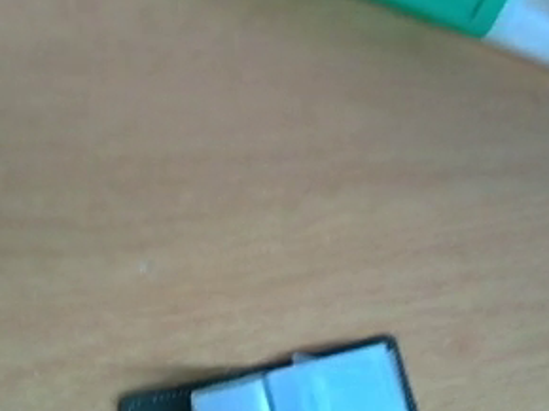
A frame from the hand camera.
What's the distance to pixel (525, 375) from the camera position?
I'd say 17.6 inches.
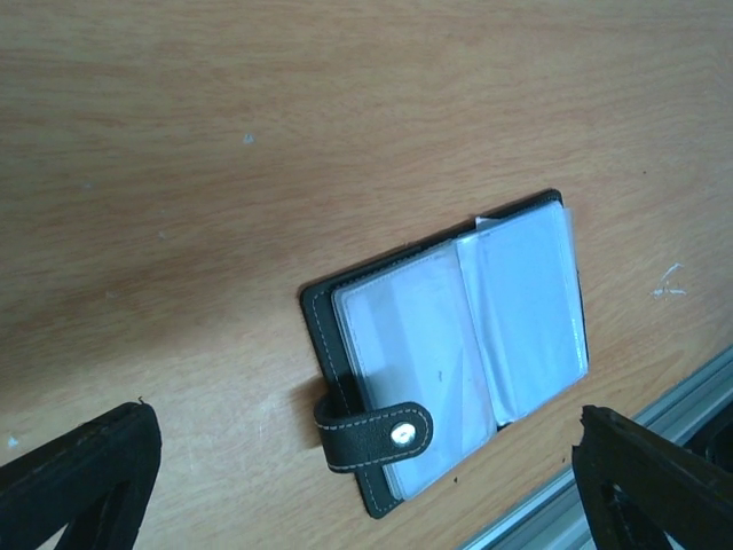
What's the distance to the table at (229, 138) from the camera position?
I'd say 6.0 inches.
